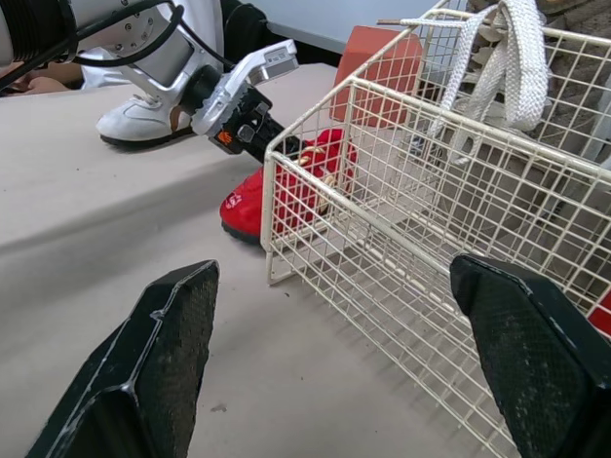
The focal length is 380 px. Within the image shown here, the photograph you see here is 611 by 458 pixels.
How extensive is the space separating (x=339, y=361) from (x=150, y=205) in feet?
0.732

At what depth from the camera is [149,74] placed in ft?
1.036

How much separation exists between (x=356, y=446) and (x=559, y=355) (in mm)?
165

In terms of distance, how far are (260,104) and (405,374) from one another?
0.250m

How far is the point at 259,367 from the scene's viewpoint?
0.228m

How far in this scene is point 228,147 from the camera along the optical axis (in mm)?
353

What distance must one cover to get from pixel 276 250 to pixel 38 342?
158 millimetres

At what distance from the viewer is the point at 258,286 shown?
0.921 ft

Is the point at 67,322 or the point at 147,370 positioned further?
the point at 67,322

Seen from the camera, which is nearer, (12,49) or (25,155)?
(12,49)

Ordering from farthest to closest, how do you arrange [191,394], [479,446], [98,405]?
[479,446], [191,394], [98,405]

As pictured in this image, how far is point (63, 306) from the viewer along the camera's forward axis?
24.8 cm

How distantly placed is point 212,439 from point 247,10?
102.9cm

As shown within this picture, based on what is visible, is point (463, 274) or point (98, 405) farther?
point (463, 274)

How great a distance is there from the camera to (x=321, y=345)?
24.5 cm

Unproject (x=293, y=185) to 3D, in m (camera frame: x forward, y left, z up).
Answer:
(0.259, 0.009, 0.029)

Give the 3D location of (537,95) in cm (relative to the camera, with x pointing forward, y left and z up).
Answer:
(19.8, -12.2, 7.1)

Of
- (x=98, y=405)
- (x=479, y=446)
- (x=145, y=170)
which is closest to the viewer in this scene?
(x=98, y=405)

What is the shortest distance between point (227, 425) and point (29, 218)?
0.252 metres

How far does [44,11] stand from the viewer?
0.749 feet

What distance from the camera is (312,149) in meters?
0.306

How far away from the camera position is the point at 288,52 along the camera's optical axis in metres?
0.343

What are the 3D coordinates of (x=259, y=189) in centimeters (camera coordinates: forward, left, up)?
(30.6, 3.7, 3.1)
